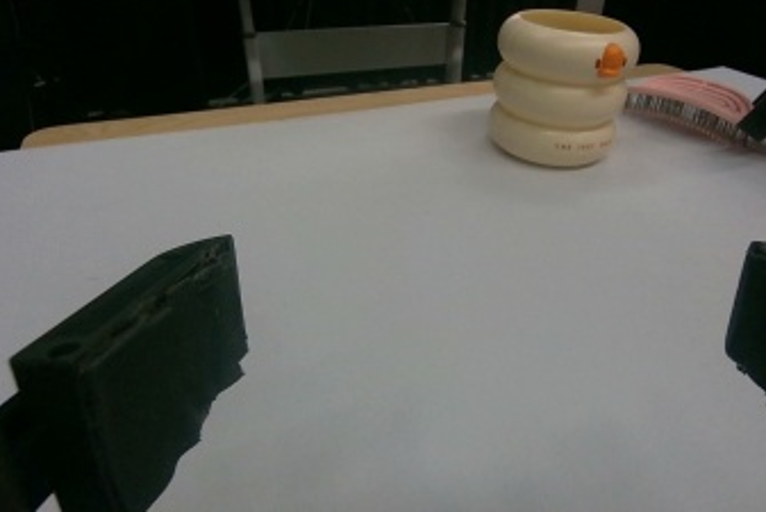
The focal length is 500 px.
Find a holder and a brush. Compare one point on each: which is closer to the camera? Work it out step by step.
Holder: pixel (560, 87), depth ≈ 34.6 cm
Brush: pixel (708, 108), depth ≈ 43.9 cm
Depths: 34.6 < 43.9
Closer: holder
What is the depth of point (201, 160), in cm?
35.6
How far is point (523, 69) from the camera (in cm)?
35.0
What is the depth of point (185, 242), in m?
0.276
